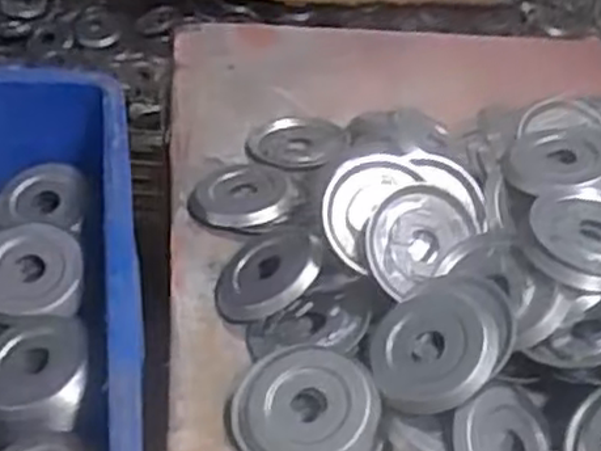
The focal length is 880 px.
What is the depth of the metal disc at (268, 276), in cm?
62.6
